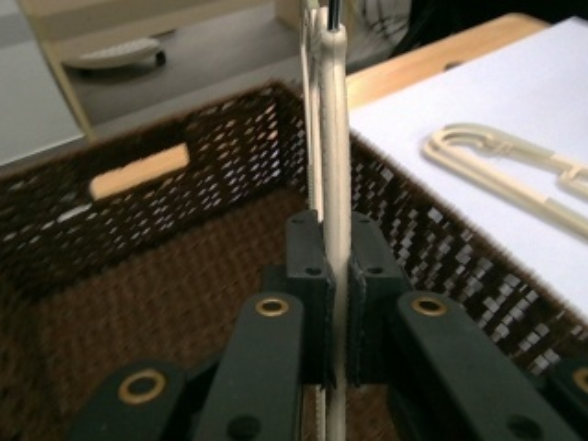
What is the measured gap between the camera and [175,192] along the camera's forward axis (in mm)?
345

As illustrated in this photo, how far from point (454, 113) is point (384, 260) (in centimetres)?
47.8

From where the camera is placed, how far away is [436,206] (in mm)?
235

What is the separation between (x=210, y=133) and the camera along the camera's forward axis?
0.329m

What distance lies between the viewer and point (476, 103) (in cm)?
51.7

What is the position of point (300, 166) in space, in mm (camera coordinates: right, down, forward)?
(6, -50, 370)

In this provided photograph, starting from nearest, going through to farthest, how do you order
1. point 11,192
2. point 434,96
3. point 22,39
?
1. point 11,192
2. point 434,96
3. point 22,39

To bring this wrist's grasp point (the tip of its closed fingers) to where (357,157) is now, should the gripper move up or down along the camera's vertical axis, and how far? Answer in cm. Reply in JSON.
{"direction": "up", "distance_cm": 5.2}

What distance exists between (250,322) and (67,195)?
10.84 inches

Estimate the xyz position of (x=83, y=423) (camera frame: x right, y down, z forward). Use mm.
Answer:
(-27, 26, 50)

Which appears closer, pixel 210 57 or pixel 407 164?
pixel 407 164

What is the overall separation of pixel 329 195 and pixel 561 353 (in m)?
0.183

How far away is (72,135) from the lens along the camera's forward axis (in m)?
1.324

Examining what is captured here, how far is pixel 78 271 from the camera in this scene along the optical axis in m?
0.332

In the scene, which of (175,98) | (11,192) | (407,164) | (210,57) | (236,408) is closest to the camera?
(236,408)

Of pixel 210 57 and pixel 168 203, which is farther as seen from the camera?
pixel 210 57

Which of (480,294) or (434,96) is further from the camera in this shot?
(434,96)

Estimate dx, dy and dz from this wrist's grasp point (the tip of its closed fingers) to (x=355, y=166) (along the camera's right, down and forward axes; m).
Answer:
(0.037, -0.047, 0.177)

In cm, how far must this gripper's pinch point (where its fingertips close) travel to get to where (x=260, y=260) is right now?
24.1

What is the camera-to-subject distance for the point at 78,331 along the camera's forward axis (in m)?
0.306

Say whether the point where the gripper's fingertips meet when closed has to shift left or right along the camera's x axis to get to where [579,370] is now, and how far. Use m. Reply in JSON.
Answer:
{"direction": "right", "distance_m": 0.037}

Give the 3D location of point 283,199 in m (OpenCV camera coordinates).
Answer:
(-0.011, -0.021, 0.400)

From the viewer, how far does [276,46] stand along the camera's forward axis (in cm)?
188.5

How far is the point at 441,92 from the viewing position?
0.535 m

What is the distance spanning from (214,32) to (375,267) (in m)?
2.182

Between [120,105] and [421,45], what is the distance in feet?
4.041

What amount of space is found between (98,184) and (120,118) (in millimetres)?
1239
